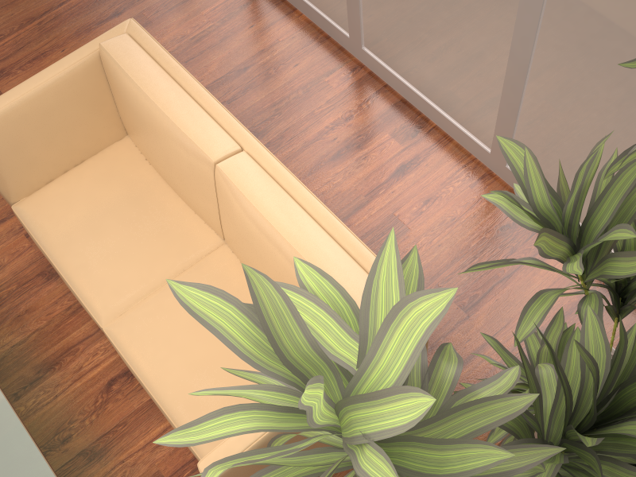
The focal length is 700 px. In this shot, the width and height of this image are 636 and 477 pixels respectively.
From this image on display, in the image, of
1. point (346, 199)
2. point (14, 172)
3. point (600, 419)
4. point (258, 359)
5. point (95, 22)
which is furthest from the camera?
point (95, 22)

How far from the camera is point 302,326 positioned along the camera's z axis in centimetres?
95

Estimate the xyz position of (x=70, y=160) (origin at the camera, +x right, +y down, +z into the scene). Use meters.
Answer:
(-1.07, -0.33, 3.11)

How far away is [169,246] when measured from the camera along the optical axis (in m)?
2.86

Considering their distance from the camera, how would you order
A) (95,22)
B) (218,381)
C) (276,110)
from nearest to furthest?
(218,381), (276,110), (95,22)

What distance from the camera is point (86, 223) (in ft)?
9.65

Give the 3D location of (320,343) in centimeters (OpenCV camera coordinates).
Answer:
(0, 16, 109)

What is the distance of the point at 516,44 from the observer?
8.91ft

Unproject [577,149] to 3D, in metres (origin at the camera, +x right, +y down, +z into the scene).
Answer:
(1.02, -0.35, 2.78)

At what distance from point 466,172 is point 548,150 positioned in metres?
0.54

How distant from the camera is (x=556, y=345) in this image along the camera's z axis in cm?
211

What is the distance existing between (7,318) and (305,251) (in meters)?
1.70

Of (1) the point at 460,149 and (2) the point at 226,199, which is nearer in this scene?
(2) the point at 226,199

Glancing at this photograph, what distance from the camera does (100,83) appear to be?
3002 mm

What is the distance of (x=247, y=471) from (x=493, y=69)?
1.88 m

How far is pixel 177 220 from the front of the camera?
2.93m

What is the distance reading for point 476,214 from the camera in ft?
10.8

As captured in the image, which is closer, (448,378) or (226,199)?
(448,378)

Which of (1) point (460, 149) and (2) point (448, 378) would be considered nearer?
(2) point (448, 378)

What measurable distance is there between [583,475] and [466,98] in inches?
79.6

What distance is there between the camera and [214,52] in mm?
3984

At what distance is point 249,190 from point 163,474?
123 centimetres

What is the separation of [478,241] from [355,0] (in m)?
1.31
